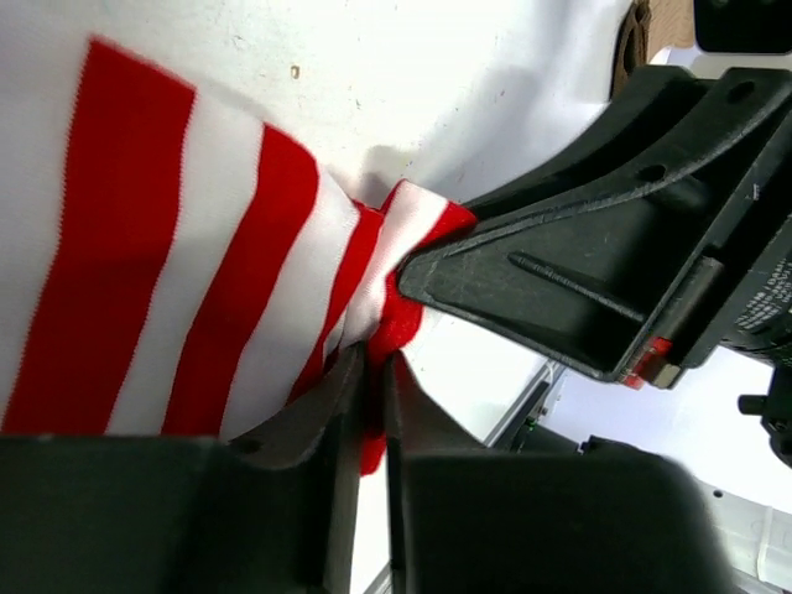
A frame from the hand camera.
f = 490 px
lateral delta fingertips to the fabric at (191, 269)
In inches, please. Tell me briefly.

Around 1.5 inches left.

